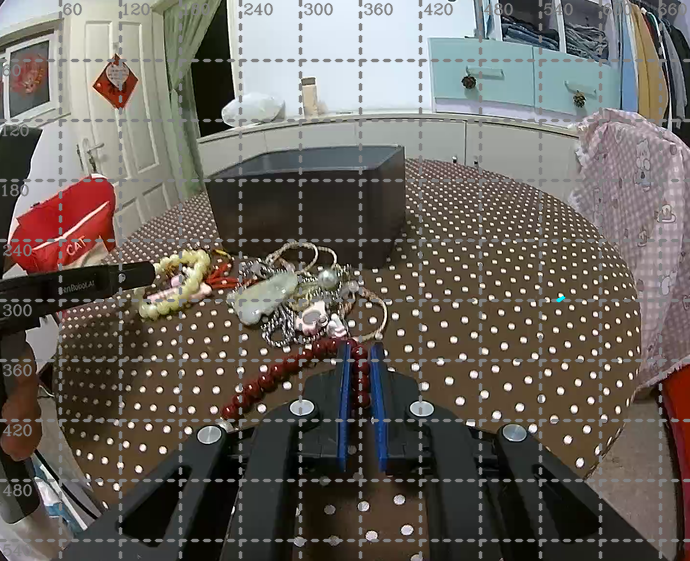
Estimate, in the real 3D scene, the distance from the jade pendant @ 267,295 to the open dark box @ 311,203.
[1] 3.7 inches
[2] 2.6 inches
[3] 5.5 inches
2
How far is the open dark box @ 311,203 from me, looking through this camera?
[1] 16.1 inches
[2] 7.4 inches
2
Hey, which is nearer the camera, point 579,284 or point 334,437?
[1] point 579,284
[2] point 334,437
2
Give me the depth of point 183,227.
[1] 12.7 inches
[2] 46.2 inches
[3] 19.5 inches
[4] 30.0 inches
1
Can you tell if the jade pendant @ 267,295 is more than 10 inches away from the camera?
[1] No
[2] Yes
1
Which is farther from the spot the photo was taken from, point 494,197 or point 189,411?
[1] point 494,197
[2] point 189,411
1
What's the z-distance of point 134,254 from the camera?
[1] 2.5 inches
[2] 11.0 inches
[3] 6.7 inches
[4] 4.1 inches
2
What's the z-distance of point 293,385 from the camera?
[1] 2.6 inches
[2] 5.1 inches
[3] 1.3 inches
2
